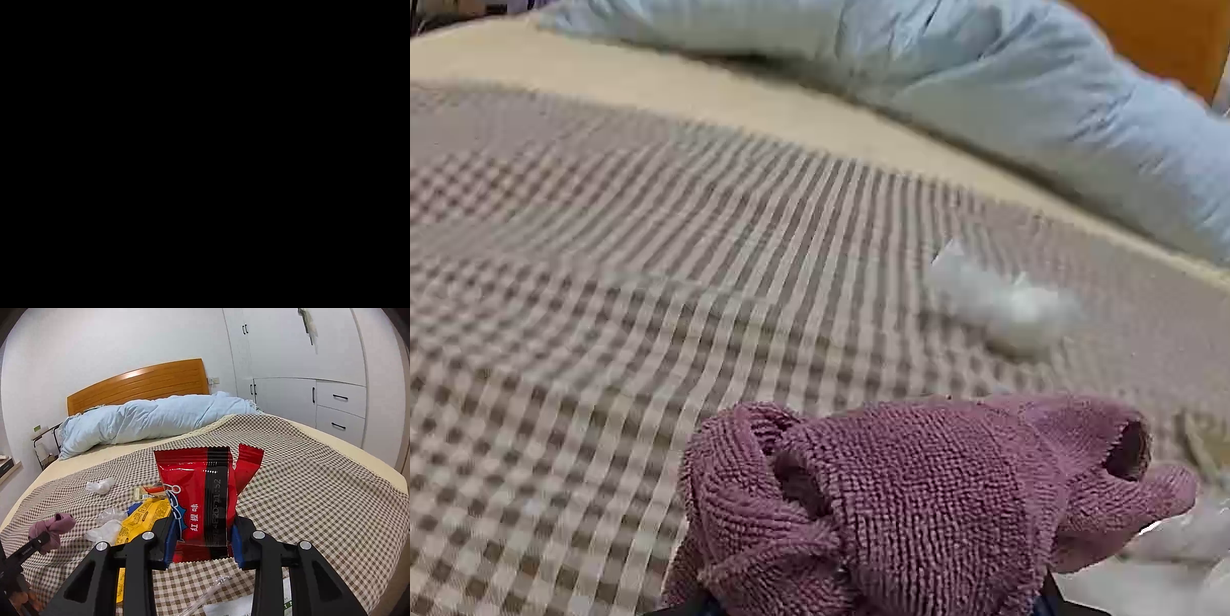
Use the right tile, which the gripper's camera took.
| camera-to-white crumpled wad at (1007, 304) distance | 0.326 m |
| camera-to-light blue duvet at (901, 35) distance | 0.715 m |
| camera-to-crumpled purple towel at (901, 522) distance | 0.093 m |
| the white crumpled wad at (1007, 304) end-to-end length | 0.085 m |
| distance between the light blue duvet at (901, 35) and the crumpled purple towel at (901, 522) | 0.795 m |
| object width the white crumpled wad at (1007, 304) | 0.038 m |
